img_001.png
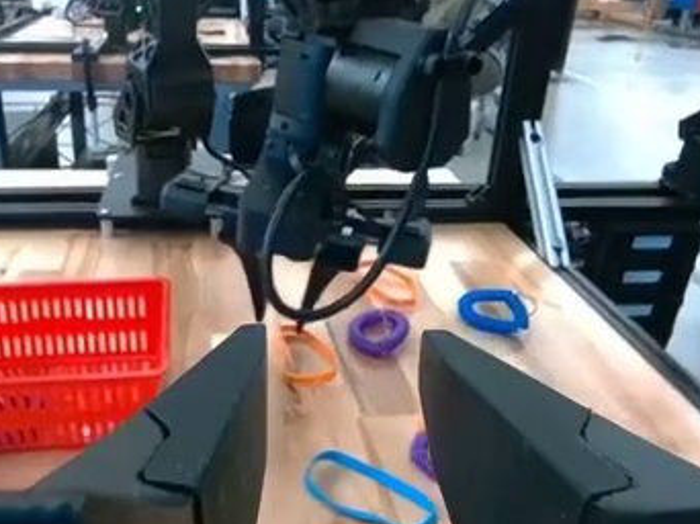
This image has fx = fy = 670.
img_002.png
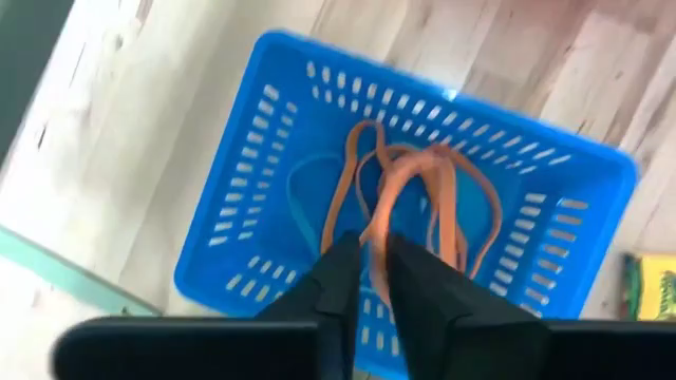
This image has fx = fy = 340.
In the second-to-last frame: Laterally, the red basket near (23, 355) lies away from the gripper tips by 19.0 centimeters left.
